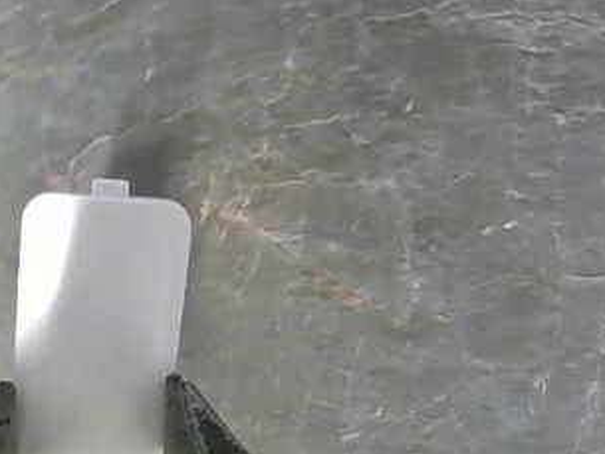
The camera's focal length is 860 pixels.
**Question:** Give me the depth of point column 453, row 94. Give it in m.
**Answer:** 0.186 meters.

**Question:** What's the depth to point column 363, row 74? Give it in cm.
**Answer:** 18.1 centimeters.

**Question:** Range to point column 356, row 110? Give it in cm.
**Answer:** 18.3 centimeters.

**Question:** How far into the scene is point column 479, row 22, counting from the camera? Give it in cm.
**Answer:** 18.4 centimeters.

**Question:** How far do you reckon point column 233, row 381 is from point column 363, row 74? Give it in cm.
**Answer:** 7.0 centimeters.

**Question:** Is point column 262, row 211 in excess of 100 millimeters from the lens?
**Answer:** Yes.

